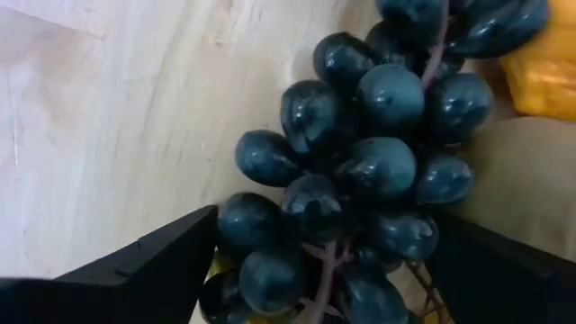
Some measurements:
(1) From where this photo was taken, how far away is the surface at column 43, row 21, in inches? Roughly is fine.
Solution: 3 inches
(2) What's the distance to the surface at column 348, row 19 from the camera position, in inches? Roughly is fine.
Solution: 4 inches
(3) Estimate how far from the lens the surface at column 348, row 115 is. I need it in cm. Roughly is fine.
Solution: 8 centimeters
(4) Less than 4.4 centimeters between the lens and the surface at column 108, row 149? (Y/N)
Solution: N
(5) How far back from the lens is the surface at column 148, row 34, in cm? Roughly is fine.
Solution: 9 centimeters
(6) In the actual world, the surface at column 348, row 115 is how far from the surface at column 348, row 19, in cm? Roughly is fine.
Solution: 4 centimeters
